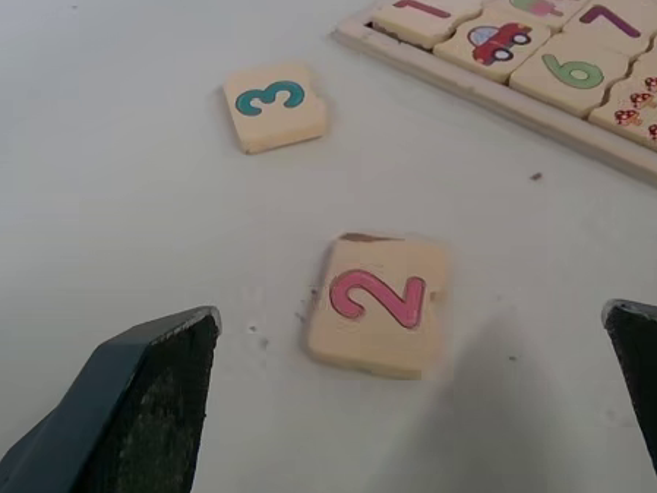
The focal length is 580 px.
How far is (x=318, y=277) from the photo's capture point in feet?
0.454

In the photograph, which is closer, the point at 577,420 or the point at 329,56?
the point at 577,420

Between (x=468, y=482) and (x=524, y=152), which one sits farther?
(x=524, y=152)

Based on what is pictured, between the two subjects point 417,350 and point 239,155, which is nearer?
point 417,350

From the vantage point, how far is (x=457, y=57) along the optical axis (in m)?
0.190

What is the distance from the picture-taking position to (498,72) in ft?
0.605

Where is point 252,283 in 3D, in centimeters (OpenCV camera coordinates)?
(-1.8, 0.9, 13.8)

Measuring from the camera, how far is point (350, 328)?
0.415 ft

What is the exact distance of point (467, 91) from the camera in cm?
18.2

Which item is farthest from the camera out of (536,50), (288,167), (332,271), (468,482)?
(536,50)

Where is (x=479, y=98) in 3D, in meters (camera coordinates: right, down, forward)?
(0.048, -0.046, 0.180)

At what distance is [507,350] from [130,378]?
0.083 meters

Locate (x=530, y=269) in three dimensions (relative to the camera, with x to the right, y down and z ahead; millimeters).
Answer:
(49, 6, 137)

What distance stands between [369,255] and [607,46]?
123 millimetres

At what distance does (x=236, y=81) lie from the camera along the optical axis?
0.187 m

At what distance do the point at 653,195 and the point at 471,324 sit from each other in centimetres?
6.9

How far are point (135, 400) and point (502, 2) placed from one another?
202 millimetres

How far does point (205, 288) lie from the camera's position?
137 millimetres

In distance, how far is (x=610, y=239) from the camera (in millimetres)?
143

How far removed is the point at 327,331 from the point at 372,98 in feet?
0.288

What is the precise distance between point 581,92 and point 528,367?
0.099 metres

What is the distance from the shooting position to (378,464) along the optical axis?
10.9cm

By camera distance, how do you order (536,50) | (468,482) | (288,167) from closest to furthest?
(468,482) → (288,167) → (536,50)
